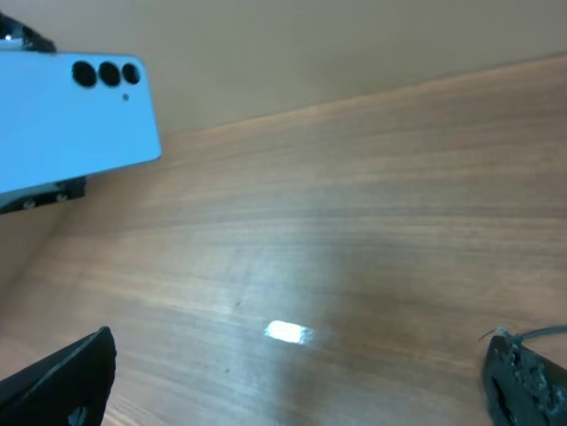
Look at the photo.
Query: how far left right up down to get on the phone near (40, 117)
A) 141mm to the left, 32mm up
B) 141mm to the right, 32mm up
C) 141mm to the right, 32mm down
D) 141mm to the left, 32mm down
Result: A)
Query: Along the approach vector, what's the offset from the TCP to the phone near (40, 117)?
A) 135mm
B) 235mm
Result: A)
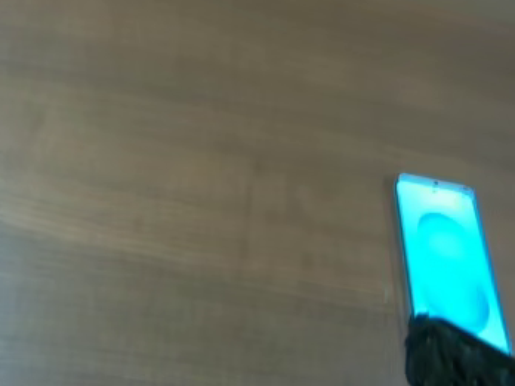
Query: Along the approach vector, what's the offset from the TCP to the phone near (450, 277)?
A) 486mm
B) 207mm
C) 318mm
Result: B)
